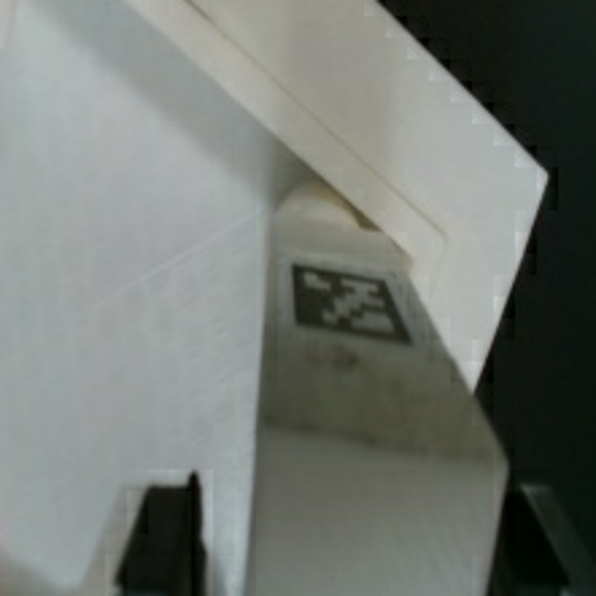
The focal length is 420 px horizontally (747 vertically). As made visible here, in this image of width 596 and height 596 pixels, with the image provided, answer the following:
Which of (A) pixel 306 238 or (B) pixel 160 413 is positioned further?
(B) pixel 160 413

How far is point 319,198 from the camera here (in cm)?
12.3

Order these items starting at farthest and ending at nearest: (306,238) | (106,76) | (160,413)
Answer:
(160,413), (106,76), (306,238)

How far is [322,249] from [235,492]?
0.078 metres

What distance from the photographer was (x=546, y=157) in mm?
141

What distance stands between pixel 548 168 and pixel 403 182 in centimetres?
6.3

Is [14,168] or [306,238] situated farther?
[14,168]

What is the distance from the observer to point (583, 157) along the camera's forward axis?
142 mm

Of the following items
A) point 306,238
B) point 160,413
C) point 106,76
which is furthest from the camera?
point 160,413

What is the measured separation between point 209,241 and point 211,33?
4.5 cm

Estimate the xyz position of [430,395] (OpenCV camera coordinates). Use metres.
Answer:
(0.020, 0.008, 0.064)

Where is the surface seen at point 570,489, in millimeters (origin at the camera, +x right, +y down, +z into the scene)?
(106, 42, 165)

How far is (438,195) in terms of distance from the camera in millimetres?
115

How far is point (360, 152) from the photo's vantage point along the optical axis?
11.2cm

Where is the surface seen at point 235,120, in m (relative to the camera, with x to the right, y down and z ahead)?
(-0.020, -0.032, 0.134)

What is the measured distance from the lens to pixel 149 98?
5.20 inches

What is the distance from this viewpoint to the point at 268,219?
140 millimetres

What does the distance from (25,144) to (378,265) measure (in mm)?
111

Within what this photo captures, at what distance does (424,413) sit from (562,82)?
0.113 m

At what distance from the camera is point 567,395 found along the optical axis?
0.158 metres

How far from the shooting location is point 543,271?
0.486ft

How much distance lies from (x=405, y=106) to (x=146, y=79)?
78 mm
